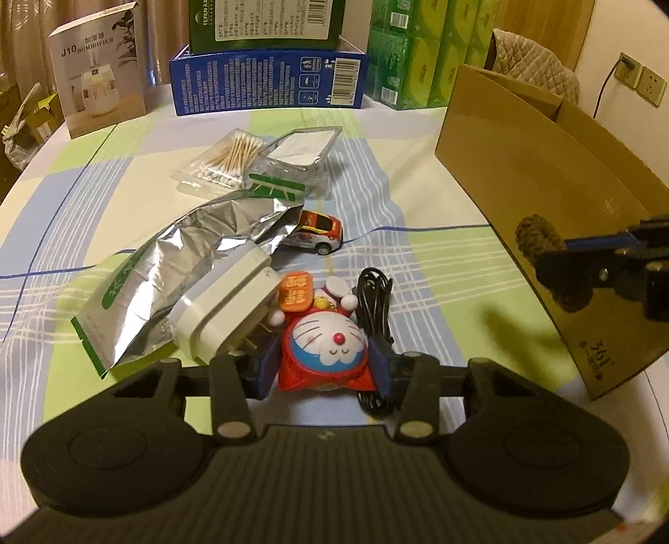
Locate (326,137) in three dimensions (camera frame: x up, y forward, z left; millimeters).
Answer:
(122, 281, -1)

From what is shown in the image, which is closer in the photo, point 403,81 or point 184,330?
point 184,330

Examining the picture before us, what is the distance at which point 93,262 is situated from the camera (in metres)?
0.211

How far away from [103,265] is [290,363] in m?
0.178

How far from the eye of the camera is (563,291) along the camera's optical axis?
121 mm

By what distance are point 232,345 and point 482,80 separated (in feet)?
1.058

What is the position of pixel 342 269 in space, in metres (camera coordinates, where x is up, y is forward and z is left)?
(-0.003, 0.235, -0.012)

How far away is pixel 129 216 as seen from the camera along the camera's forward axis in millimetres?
247

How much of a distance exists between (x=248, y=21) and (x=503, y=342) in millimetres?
452

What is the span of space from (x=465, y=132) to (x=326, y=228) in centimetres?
20.3

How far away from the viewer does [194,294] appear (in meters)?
0.139

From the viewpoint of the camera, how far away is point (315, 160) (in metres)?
0.264

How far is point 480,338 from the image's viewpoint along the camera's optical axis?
0.206m

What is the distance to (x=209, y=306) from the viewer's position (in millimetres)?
138

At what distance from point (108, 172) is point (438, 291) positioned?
1.208ft

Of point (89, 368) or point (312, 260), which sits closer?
point (89, 368)

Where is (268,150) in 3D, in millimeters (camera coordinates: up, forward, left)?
(110, 283, 55)

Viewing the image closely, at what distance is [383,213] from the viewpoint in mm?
280

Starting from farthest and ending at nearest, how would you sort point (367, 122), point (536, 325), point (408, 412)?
point (367, 122)
point (536, 325)
point (408, 412)

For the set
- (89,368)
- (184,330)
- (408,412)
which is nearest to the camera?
(408,412)

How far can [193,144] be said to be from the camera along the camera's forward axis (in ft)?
1.093

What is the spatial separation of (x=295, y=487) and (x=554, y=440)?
0.055 metres

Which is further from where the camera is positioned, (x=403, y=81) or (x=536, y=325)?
(x=403, y=81)
